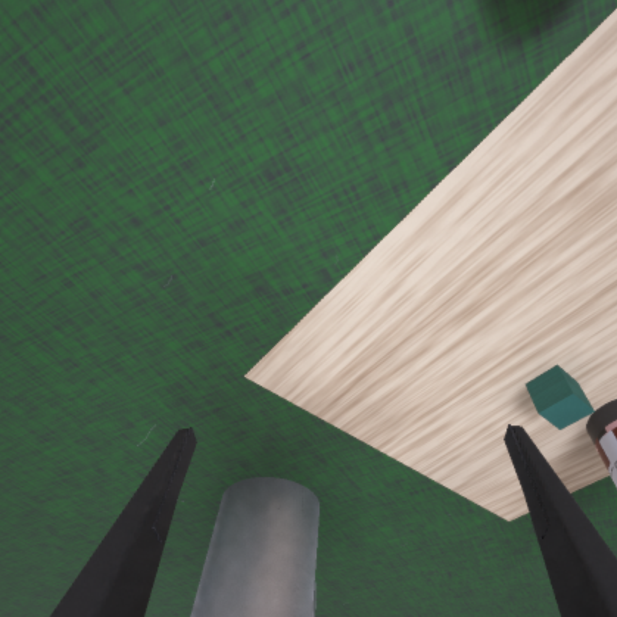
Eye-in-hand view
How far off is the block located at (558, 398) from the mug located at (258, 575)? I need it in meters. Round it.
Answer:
approx. 0.24 meters
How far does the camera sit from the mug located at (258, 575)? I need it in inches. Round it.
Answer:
approx. 12 inches
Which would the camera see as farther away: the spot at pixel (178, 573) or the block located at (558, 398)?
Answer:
the spot at pixel (178, 573)
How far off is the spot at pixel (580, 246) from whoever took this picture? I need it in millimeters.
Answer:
approx. 217 millimeters
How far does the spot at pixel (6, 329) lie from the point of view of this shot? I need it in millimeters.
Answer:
approx. 293 millimeters
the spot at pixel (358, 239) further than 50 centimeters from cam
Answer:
nope
